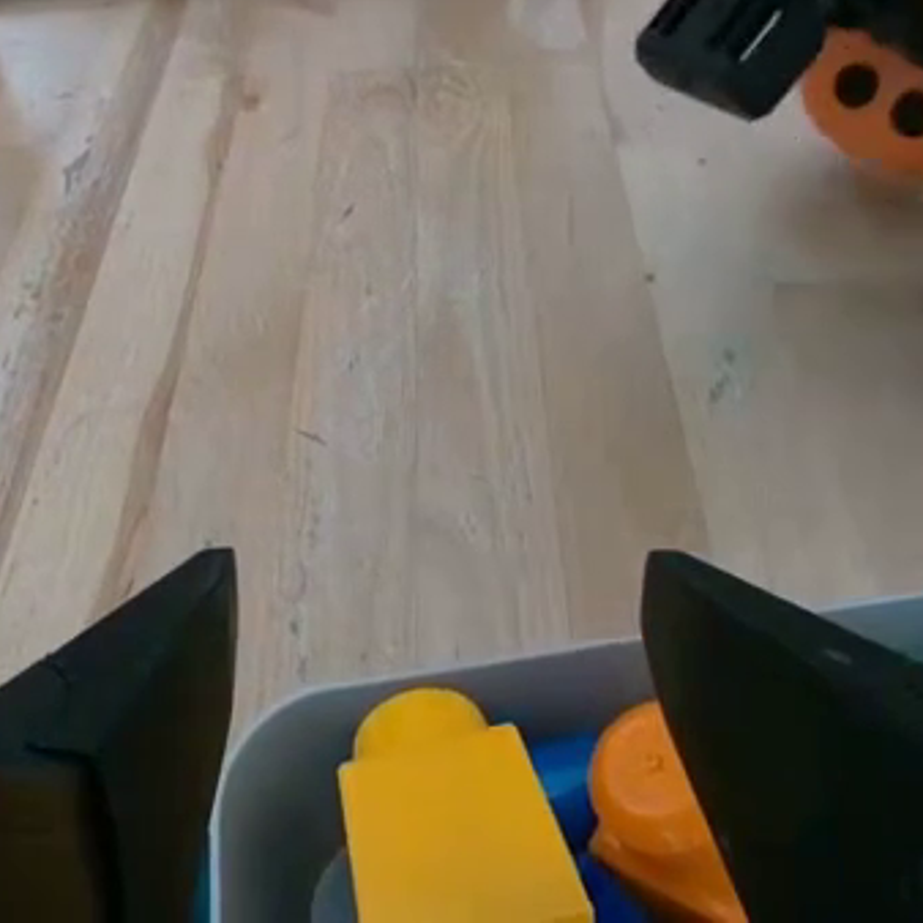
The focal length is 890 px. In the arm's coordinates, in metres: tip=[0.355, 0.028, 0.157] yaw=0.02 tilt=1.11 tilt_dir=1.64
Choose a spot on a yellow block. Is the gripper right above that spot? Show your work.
Yellow block: pixel (435, 787)
Going straight down, the gripper lands at: (457, 753)
Gap right in the picture ≈ -0.003 m
Gap up in the picture ≈ -0.006 m
Picture right, in the arm's axes = (cos(yaw), sin(yaw)) = (cos(0.02), sin(0.02)) = (1.000, 0.020)
Picture up, in the arm's axes = (-sin(yaw), cos(yaw)) = (-0.020, 1.000)
Move = gap right · picture right + gap up · picture up = -0.003 · (1.000, 0.020) + (-0.006) · (-0.020, 1.000) = (-0.003, -0.006) m
Goal = tip + move = (0.355, 0.028) + (-0.003, -0.006) = (0.352, 0.022) m
Length of the move = √((-0.003)² + (-0.006)²) = 0.007 m
Lined up (within 0.02 m)? 0.007 < 0.02, so yes
